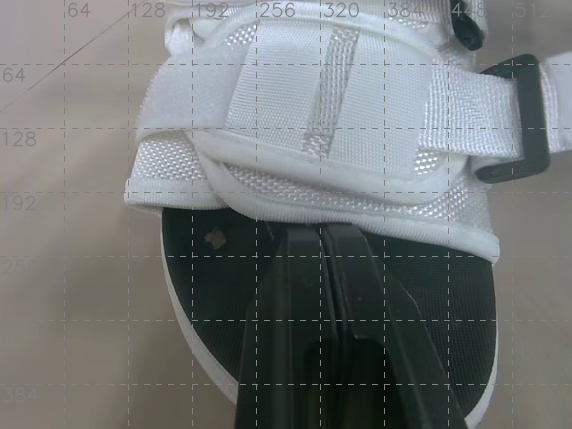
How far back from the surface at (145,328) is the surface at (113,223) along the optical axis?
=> 29 millimetres.
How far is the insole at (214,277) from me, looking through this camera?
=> 96 millimetres.
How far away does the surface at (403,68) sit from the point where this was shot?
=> 83 millimetres.
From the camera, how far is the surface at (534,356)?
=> 99 millimetres.
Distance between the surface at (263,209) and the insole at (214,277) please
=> 25 millimetres.
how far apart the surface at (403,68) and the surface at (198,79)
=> 52 millimetres.
